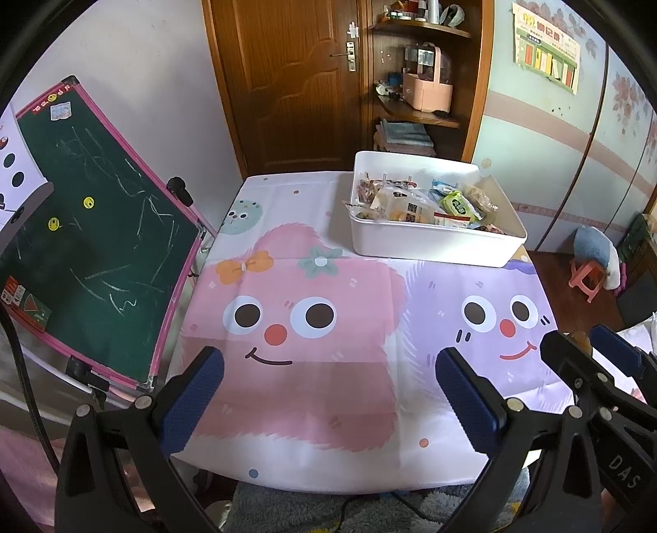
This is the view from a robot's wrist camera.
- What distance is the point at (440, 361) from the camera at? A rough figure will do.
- approximately 10 cm
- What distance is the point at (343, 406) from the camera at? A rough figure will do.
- approximately 29 cm
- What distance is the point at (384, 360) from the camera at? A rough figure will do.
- approximately 32 cm
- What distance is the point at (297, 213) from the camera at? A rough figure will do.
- approximately 51 cm
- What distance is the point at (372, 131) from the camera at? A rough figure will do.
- approximately 137 cm
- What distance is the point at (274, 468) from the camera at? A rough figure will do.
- approximately 24 cm
